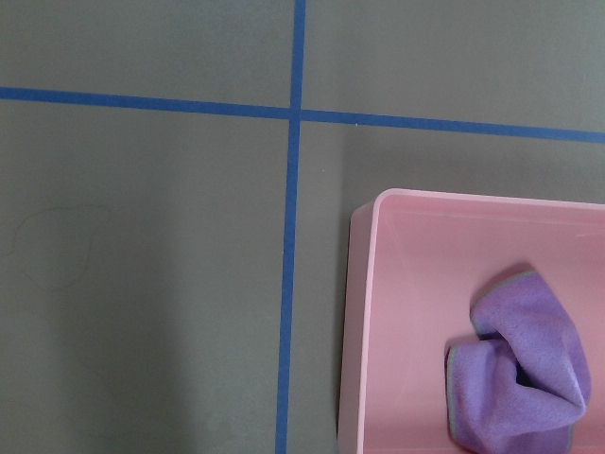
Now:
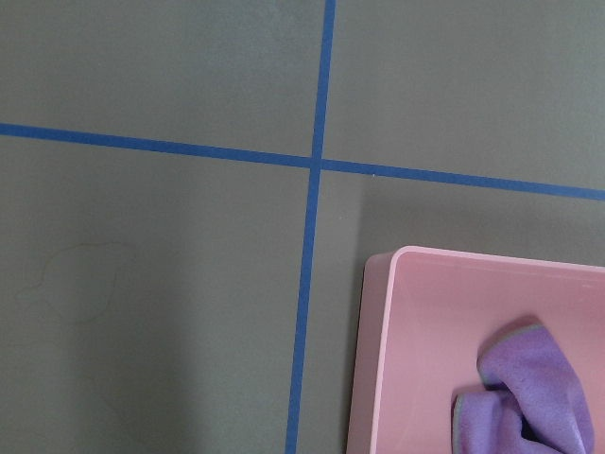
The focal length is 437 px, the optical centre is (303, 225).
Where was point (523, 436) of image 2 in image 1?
[518, 382]
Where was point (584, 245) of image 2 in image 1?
[577, 189]
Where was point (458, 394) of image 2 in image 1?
[451, 346]
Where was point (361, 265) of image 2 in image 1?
[347, 219]
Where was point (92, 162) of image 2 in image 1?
[58, 121]
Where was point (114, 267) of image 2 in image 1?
[89, 231]
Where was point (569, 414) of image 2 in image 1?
[564, 357]
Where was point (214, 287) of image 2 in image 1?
[195, 247]
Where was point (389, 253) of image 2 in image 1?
[373, 199]
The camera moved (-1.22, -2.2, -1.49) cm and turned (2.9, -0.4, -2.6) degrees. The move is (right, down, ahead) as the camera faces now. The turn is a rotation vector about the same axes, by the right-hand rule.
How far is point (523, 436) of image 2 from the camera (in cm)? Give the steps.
In image 1: (518, 382)
Lens distortion: small
Corrected for the turn = (518, 382) rotated by (-2.9, 0.4, 2.6) degrees = (518, 418)
Disparity in y = 418 − 436 = -18 px
Pixels from centre = 418 − 225 = 193 px
Depth = (focal length × move down − pixels from centre × move ahead) / disparity = (437 × (-2.2) − 193 × (-1.49)) / (-18) = (-961.4 − (-287.57)) / (-18) = -673.83 / (-18) = 37.4 cm
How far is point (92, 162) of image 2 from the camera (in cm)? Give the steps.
In image 1: (58, 121)
Lens distortion: small
Corrected for the turn = (58, 121) rotated by (-2.9, 0.4, 2.6) degrees = (69, 134)
Disparity in y = 134 − 162 = -28 px
Pixels from centre = 134 − 225 = -91 px
Depth = (focal length × move down − pixels from centre × move ahead) / disparity = (437 × (-2.2) − (-91) × (-1.49)) / (-28) = (-961.4 − 135.59) / (-28) = -1096.99 / (-28) = 39.2 cm
